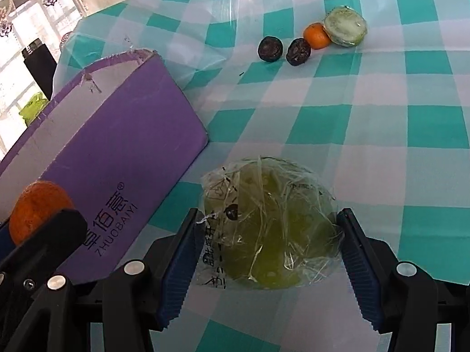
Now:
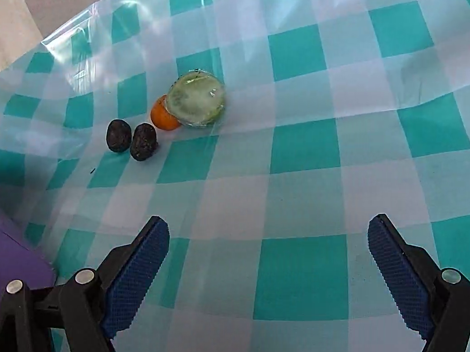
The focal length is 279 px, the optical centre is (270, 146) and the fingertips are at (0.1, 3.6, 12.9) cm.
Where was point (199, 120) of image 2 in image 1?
[349, 39]
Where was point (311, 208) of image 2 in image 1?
[437, 92]
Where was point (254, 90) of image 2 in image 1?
[386, 28]
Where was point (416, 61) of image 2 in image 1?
out of view
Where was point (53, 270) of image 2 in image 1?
[207, 134]
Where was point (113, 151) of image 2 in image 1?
[264, 59]
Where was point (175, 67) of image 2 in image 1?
[323, 5]
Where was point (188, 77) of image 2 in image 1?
[340, 10]
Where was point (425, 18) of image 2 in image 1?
out of view
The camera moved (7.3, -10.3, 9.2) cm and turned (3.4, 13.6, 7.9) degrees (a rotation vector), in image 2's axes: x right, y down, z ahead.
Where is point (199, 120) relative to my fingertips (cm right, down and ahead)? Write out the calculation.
In image 1: (349, 39)
Lens distortion: too large to triangulate
Estimated depth: about 26.8 cm
Right of the camera: about -7.0 cm
Down from the camera: about -2.5 cm
Offset = (right, down, depth) - fingertips = (-7.0, -2.5, 26.8) - (0.1, 3.6, 12.9) = (-7.1, -6.1, 13.9) cm
Between the fingers? no
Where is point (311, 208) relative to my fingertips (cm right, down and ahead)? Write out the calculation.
In image 1: (437, 92)
Lens distortion: too large to triangulate
Estimated depth: about 19.1 cm
Right of the camera: about 2.9 cm
Down from the camera: about 4.4 cm
Offset = (right, down, depth) - fingertips = (2.9, 4.4, 19.1) - (0.1, 3.6, 12.9) = (2.8, 0.8, 6.2) cm
Between the fingers? no
